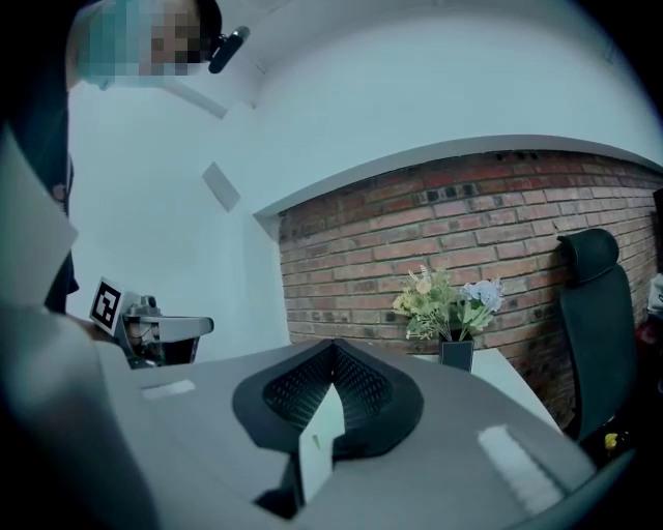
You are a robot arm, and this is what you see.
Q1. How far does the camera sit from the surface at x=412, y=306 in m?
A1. 0.430 m

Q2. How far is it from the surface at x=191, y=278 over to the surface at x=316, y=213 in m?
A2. 0.615 m

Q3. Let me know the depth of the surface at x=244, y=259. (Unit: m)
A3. 0.626 m

